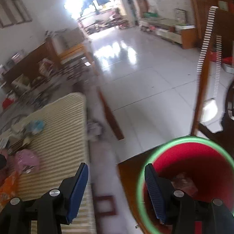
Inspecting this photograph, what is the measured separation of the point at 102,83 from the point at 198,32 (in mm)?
1854

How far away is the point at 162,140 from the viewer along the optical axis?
1059mm

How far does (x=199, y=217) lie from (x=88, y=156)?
0.233m

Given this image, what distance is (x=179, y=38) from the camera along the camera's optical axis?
1.924 meters

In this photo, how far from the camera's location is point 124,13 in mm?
3881

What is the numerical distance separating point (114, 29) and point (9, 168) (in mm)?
5500

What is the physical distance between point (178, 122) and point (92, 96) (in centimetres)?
93.3

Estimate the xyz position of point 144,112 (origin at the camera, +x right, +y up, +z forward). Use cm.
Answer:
(26.2, 4.3, 131.2)

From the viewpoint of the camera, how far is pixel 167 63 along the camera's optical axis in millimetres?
1798

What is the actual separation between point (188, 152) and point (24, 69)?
0.938m

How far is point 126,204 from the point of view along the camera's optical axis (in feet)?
0.719

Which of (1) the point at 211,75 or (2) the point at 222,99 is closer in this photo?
(2) the point at 222,99

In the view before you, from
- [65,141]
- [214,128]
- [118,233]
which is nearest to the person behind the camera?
[118,233]

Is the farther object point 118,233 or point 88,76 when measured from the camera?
point 88,76

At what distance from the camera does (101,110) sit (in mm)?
385

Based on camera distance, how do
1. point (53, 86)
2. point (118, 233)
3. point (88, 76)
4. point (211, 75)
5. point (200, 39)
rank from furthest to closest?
point (200, 39) > point (211, 75) > point (53, 86) > point (88, 76) > point (118, 233)

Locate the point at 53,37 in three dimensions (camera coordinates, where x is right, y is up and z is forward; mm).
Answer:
(-1441, 1882, 2609)

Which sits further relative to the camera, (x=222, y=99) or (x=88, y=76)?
(x=222, y=99)

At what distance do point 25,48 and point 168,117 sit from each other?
7.487ft

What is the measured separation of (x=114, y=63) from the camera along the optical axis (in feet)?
7.497

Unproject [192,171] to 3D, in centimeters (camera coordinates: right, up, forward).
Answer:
(23.2, -15.9, 35.7)

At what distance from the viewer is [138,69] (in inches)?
74.20

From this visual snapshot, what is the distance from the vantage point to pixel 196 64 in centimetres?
160.7
